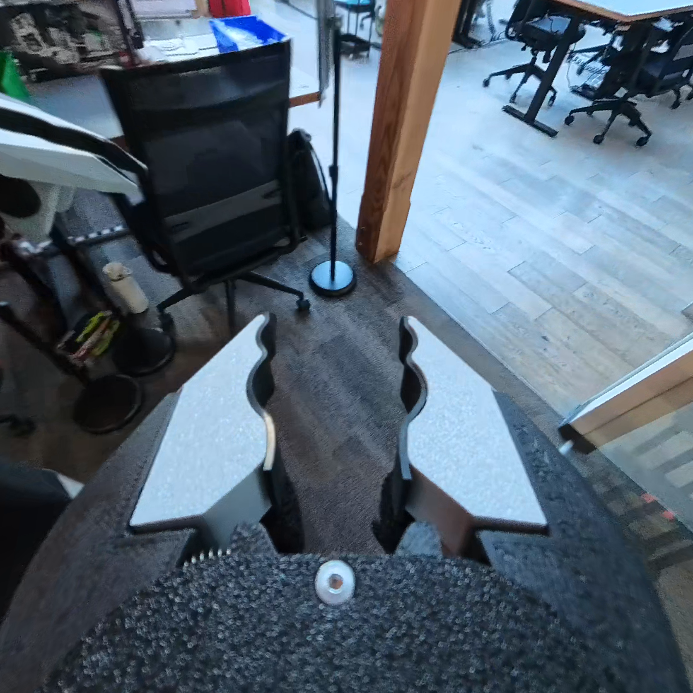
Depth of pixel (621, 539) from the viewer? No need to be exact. 6 centimeters.
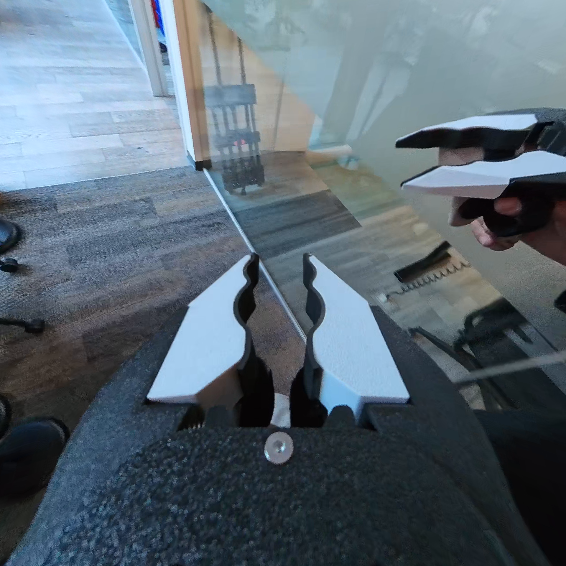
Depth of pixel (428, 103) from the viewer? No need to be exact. 43 centimeters.
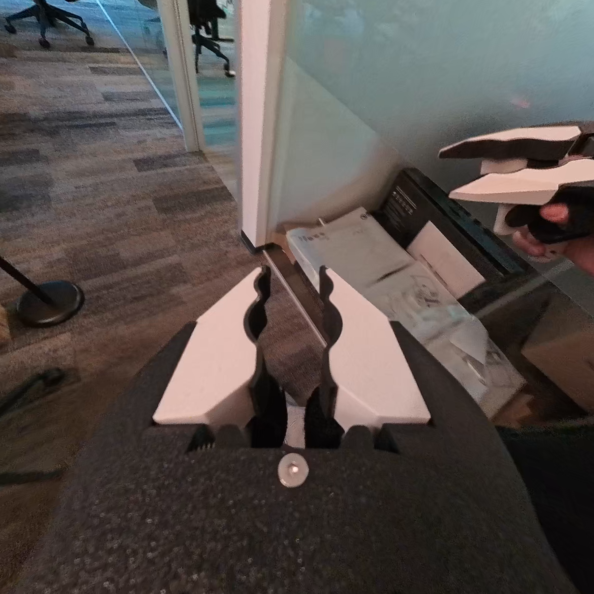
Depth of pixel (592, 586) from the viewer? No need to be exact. 13 centimeters.
